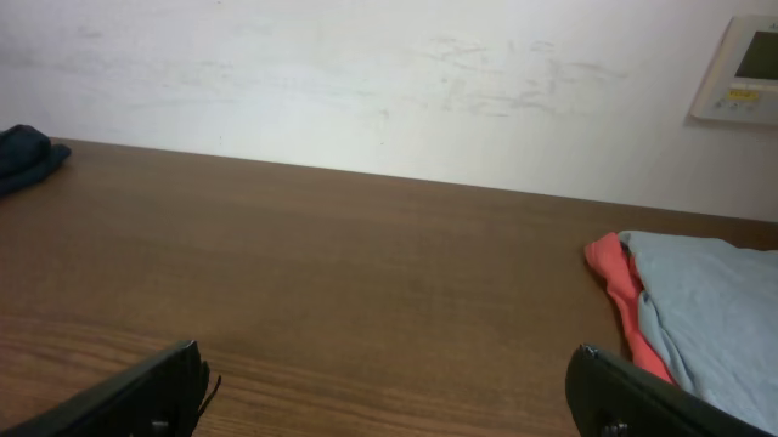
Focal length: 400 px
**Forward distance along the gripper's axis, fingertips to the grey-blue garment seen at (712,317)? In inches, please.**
8.1 in

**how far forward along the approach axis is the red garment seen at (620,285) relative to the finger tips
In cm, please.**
25.2 cm

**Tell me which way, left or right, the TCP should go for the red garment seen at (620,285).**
Right

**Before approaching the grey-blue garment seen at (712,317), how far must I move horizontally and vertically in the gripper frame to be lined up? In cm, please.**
Right: 28.6 cm / down: 15.2 cm

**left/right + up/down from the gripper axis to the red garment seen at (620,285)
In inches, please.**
Right: 9.0 in / down: 5.9 in

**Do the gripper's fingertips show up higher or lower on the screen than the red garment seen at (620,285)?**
Lower

